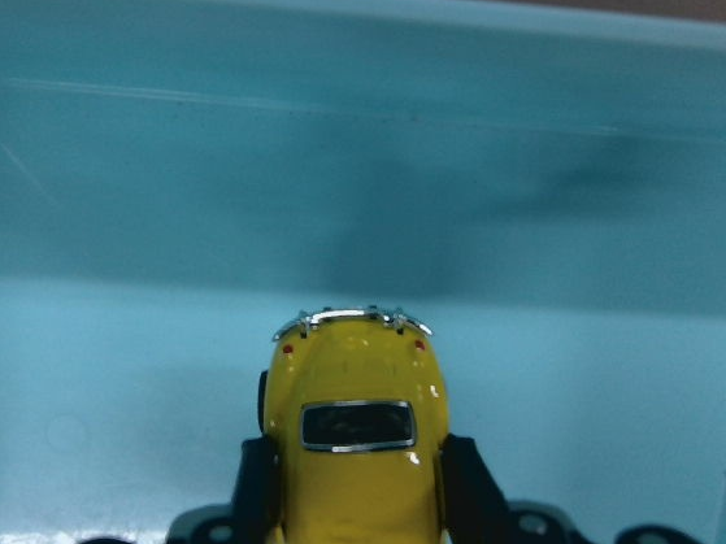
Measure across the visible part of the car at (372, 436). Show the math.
Real span: about 4.3 cm
Edges: (268, 436), (446, 436)
Apparent span = 446 - 268 = 178 px
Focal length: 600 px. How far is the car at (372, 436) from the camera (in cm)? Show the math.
Distance = focal length * real span / apparent span = 600 * 4.3 / 178 = 14.5 cm
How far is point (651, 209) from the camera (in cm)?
19.9
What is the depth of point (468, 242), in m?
0.197
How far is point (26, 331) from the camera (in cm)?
19.4
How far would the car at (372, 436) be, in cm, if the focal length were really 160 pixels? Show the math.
Distance = focal length * real span / apparent span = 160 * 4.3 / 178 = 3.9 cm
